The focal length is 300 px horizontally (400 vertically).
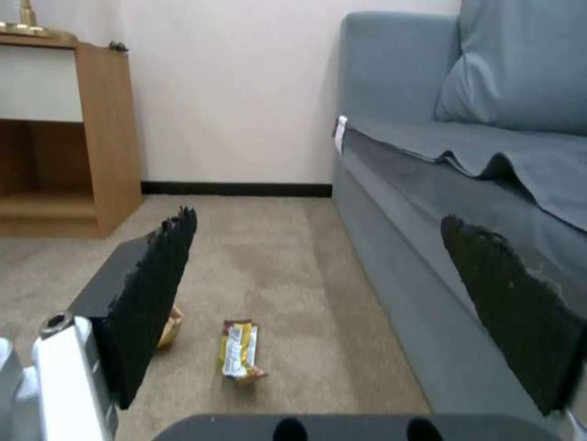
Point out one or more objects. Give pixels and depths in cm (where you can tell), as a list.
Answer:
- paper (171, 327)
- wrapper (238, 357): 56.4 cm

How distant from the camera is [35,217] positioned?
0.935 m

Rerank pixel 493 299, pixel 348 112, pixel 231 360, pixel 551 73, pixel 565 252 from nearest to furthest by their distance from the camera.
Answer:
pixel 493 299
pixel 565 252
pixel 231 360
pixel 551 73
pixel 348 112

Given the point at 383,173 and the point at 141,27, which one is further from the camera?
the point at 141,27

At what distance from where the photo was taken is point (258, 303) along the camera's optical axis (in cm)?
73.2

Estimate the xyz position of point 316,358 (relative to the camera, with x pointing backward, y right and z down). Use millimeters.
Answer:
(-598, 47, 204)

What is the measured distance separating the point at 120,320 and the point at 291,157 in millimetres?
1296

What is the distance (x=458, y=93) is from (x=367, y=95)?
314 mm

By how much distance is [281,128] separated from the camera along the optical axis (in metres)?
1.311

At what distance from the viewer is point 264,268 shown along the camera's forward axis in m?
0.866

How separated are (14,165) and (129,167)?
0.380m

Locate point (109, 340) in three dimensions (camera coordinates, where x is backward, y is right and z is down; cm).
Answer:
(-6.9, -4.3, 2.1)

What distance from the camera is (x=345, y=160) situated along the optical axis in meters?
0.957

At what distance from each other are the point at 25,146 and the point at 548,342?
1.507 metres

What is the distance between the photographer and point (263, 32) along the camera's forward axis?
1.216 metres

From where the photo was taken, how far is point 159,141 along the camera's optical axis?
4.201ft

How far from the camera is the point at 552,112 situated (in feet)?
2.534

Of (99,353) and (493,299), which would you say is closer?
(99,353)
